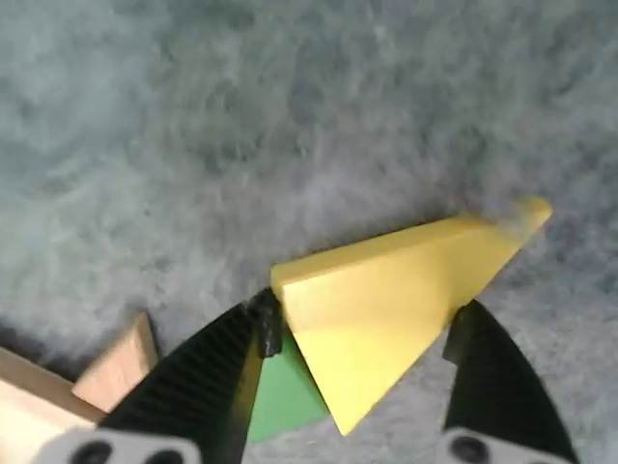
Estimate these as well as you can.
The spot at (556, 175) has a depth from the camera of 4.0 inches.
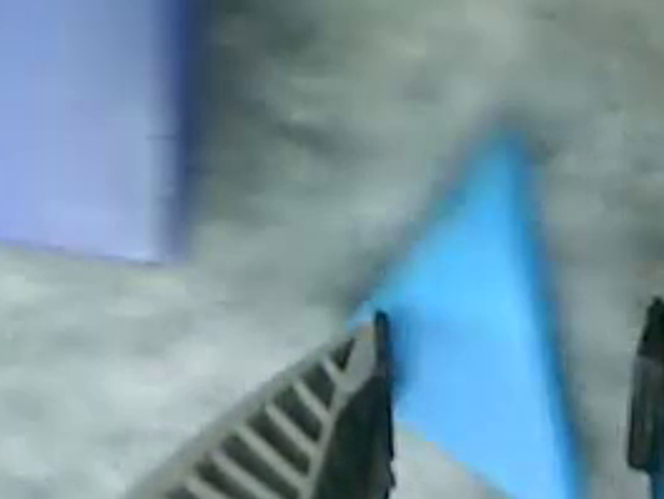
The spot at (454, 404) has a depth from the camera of 4.9 inches.
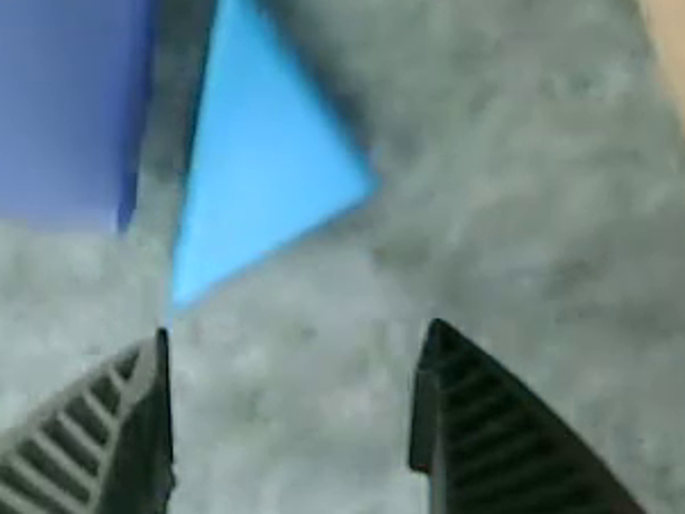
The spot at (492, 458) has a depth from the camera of 4.2 inches.
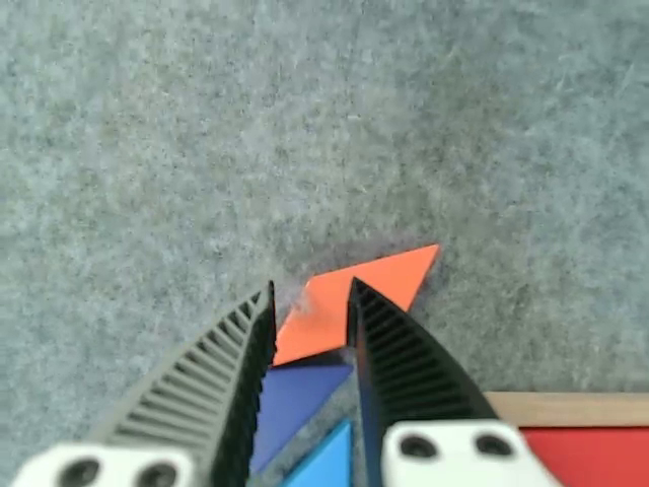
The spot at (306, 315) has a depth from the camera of 6.2 inches.
